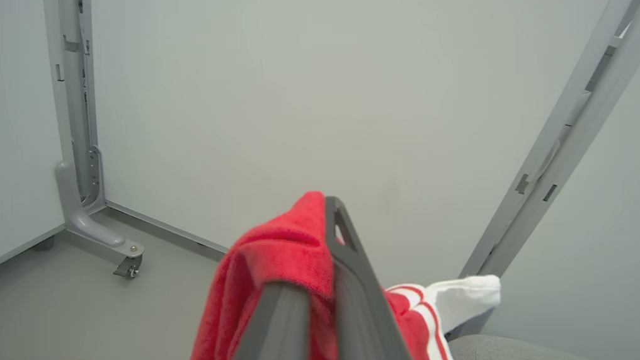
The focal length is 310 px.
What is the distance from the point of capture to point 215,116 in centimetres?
68.4

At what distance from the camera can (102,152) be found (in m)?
0.80

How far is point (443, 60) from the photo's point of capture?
53.6 cm

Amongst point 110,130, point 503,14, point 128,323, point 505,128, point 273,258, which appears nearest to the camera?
point 273,258

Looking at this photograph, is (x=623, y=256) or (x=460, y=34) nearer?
(x=460, y=34)

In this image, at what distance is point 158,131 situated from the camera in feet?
2.41

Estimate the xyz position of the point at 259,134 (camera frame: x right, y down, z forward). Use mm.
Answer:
(-131, -100, 674)

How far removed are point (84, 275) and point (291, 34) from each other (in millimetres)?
740

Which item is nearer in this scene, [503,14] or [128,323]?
[503,14]

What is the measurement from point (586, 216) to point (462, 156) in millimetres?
253

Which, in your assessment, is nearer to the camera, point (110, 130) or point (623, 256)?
point (623, 256)

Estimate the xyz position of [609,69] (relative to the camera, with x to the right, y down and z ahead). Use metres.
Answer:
(0.460, -0.176, 0.484)

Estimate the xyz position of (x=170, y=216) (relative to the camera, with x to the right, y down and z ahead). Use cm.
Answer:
(-40.6, 10.0, 82.7)

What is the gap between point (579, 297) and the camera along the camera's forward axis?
2.059ft

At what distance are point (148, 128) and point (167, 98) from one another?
0.10m

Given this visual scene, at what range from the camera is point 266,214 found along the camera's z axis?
0.74 meters

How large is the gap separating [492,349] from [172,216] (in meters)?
0.76

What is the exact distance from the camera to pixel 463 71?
21.15 inches

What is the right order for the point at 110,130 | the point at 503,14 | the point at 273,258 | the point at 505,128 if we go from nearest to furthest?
the point at 273,258
the point at 503,14
the point at 505,128
the point at 110,130

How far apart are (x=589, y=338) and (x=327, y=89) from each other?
0.77 metres

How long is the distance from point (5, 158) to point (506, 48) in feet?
3.07

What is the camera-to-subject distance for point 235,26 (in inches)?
23.30

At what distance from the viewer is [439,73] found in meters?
0.55
